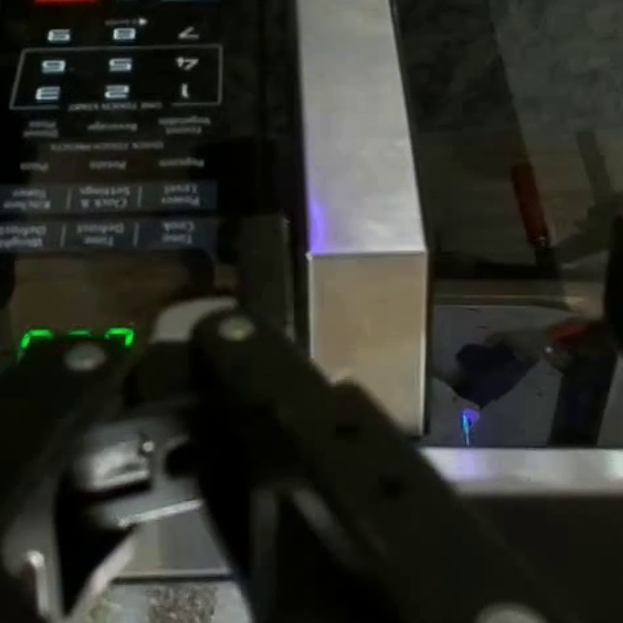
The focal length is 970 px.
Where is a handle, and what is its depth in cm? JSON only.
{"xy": [369, 257], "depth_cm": 18.9}
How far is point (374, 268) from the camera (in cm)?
19.0
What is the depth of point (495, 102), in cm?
27.2
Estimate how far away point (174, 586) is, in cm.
18.8
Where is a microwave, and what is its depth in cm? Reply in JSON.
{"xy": [322, 82], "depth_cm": 22.0}
